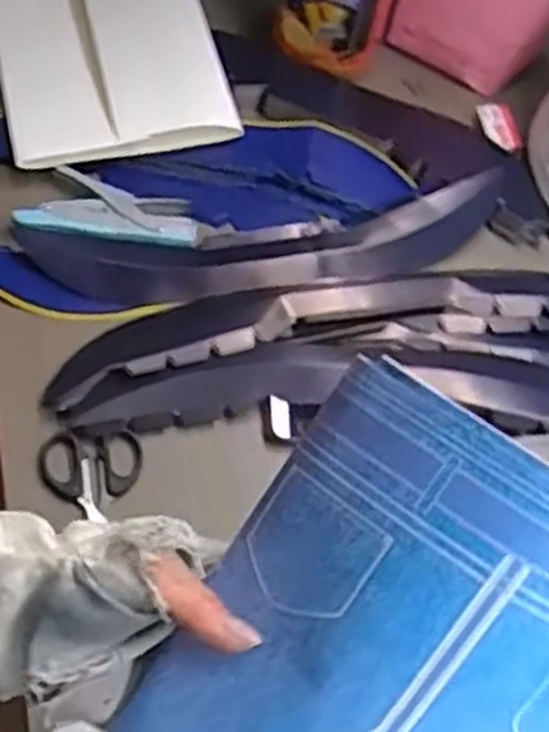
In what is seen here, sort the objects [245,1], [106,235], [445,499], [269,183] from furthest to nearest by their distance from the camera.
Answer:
[245,1] → [269,183] → [106,235] → [445,499]

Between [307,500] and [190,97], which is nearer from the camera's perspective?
[307,500]

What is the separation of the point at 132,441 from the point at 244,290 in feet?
0.545

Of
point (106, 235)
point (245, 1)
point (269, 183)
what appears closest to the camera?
point (106, 235)

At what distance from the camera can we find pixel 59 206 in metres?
0.754

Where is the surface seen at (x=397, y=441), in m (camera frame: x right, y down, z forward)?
(0.047, 0.030, 0.354)

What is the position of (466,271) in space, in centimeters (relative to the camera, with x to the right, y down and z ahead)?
(16.6, -8.2, 81.0)

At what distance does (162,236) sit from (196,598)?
44.2 cm

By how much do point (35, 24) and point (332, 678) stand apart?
867 millimetres

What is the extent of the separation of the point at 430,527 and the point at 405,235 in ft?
1.577

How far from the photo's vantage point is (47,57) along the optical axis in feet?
3.394

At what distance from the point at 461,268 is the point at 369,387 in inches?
19.46

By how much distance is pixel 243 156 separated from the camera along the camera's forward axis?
0.820 m

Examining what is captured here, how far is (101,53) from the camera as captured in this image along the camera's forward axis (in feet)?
3.401

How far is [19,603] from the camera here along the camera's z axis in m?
0.364

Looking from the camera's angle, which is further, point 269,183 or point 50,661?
point 269,183

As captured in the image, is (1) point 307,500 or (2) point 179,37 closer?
(1) point 307,500

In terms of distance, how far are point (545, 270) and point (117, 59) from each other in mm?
552

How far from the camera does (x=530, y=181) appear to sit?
84.5 centimetres

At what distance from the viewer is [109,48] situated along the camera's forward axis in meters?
1.044

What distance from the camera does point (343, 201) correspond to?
82.0cm

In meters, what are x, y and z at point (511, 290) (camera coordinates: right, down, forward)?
(0.195, -0.062, 0.773)

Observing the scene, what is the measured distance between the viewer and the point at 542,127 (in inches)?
33.70
